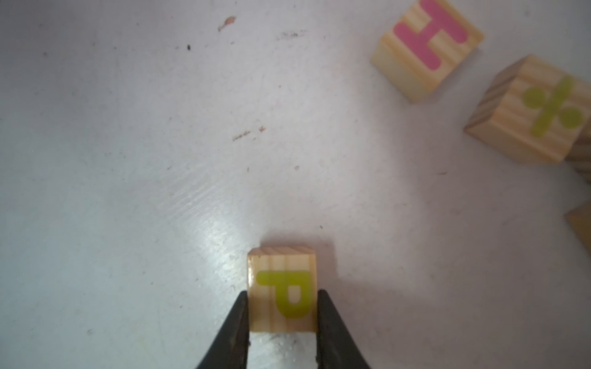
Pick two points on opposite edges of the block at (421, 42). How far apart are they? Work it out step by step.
Actual size ~ 3.0 cm
Edge pixels: (399, 21), (451, 71)
Apparent size = sqrt((451 - 399)**2 + (71 - 21)**2) = 72 px
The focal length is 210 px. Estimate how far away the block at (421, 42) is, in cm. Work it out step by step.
Distance = focal length * actual size / apparent size = 210 * 3.0 / 72 = 8.8 cm
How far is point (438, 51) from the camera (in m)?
0.088
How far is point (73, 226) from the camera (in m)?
0.116
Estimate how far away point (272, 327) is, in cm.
8.8
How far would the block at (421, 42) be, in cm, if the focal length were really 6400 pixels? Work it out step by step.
Distance = focal length * actual size / apparent size = 6400 * 3.0 / 72 = 266.7 cm
